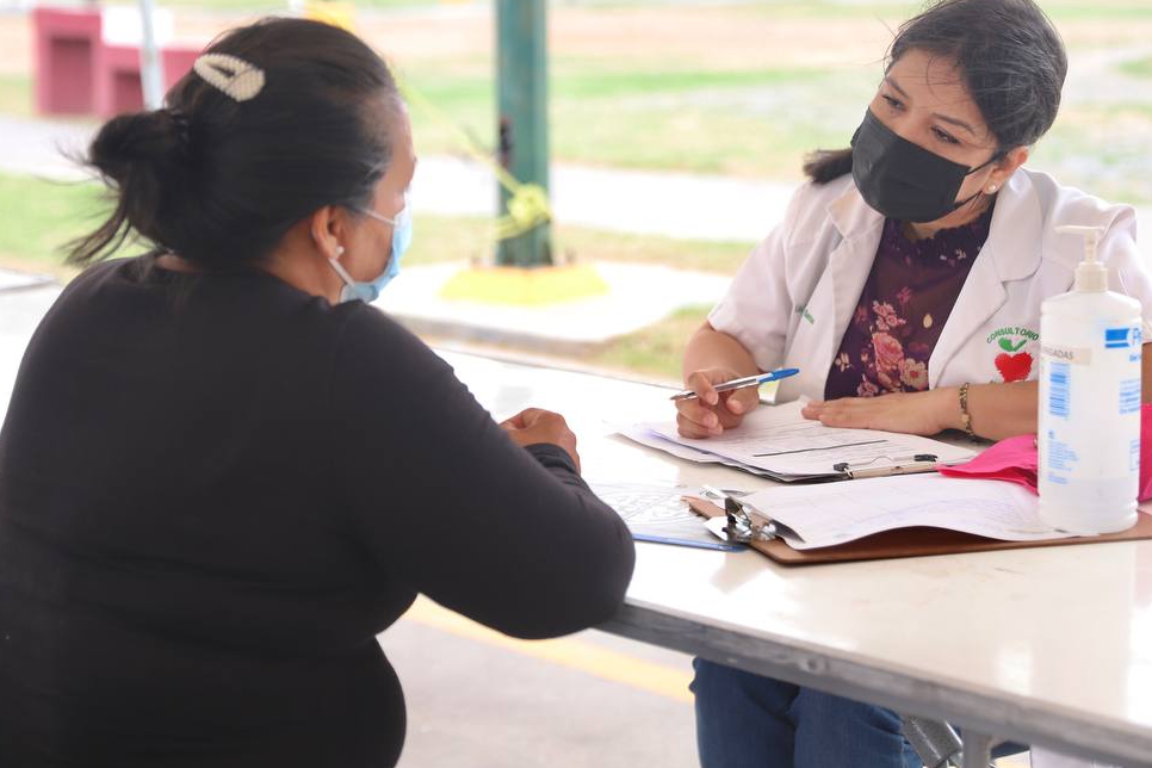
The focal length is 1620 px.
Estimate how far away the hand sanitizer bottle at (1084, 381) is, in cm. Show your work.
Endpoints: (1094, 226), (1088, 535)
True span ≈ 29.5 cm
Span in the image = √((1094 - 1088)² + (535 - 226)²) = 309 px
Depth = focal length · true span / span in the image = 1620 · 29.5 / 309 = 154.7 cm
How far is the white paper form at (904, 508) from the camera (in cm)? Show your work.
Endpoints: (759, 514), (1039, 506)
True span ≈ 29.1 cm
Span in the image = √((1039 - 759)² + (514 - 506)²) = 280 px
Depth = focal length · true span / span in the image = 1620 · 29.1 / 280 = 168.4 cm
